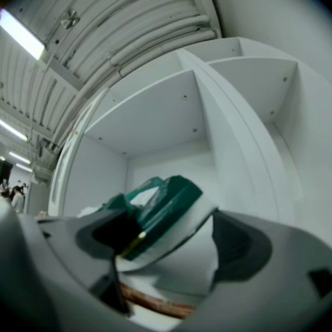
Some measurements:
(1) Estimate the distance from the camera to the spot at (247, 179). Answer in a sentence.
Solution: The spot at (247, 179) sits about 67 mm away.
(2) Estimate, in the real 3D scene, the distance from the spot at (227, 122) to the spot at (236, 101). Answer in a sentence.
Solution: My estimate is 30 mm.
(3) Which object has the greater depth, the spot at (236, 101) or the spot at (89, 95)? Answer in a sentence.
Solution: It would be the spot at (89, 95).
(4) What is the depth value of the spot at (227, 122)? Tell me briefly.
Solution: 85 mm from the camera.
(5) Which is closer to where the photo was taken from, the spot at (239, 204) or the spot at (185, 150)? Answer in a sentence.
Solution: The nearer one is the spot at (239, 204).
